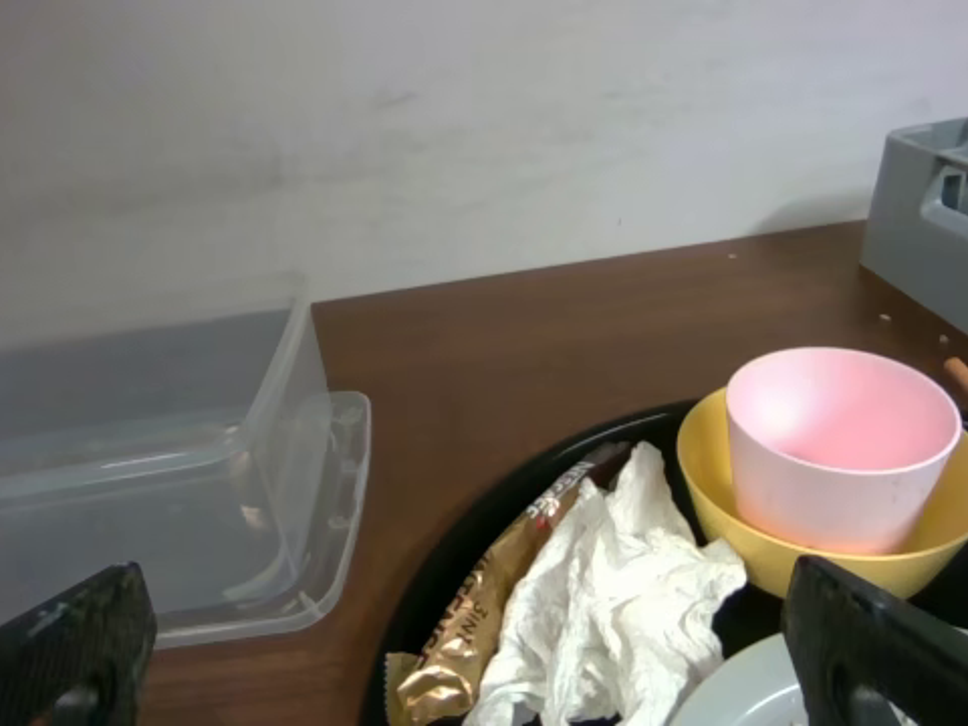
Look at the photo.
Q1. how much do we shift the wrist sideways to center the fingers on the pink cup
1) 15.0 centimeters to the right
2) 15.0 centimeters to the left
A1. 1

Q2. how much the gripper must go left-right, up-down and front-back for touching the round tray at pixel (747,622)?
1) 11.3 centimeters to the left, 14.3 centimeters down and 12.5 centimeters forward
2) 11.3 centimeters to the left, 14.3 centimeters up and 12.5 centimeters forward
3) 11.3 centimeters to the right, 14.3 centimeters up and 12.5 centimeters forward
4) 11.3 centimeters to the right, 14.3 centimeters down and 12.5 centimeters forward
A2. 4

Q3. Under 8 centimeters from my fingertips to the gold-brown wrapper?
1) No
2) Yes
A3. 1

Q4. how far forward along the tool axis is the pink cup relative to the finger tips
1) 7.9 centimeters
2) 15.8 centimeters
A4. 2

